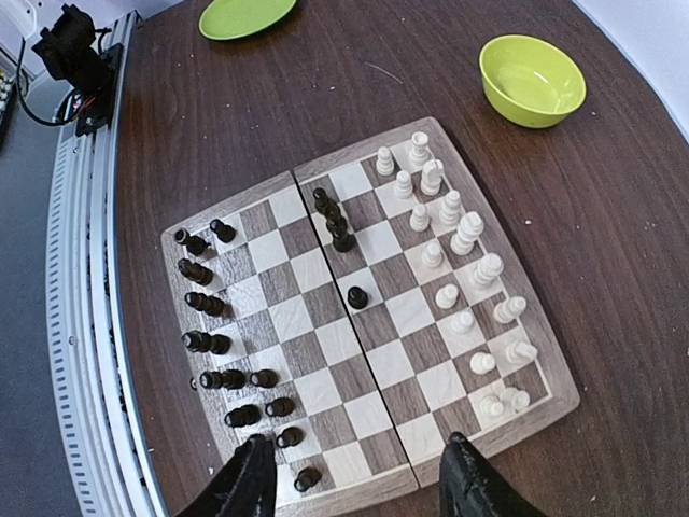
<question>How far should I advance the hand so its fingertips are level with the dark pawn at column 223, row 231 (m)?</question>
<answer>About 0.217 metres.</answer>
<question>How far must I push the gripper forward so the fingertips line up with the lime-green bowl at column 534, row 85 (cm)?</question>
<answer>32.1 centimetres forward.</answer>
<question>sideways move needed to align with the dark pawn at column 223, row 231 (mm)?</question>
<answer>About 109 millimetres left.</answer>
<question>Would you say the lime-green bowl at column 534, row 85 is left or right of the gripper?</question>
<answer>I'm going with right.</answer>
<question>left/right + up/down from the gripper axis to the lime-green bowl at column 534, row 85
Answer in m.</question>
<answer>It's 0.199 metres right and 0.123 metres up.</answer>
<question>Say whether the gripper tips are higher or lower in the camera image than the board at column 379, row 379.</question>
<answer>The gripper tips are lower in the camera image.</answer>
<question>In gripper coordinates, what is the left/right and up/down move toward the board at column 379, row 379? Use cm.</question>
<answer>It's 2.0 centimetres right and 10.2 centimetres down.</answer>
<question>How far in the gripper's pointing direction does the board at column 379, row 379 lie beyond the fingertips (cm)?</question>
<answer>Roughly 14.0 centimetres.</answer>
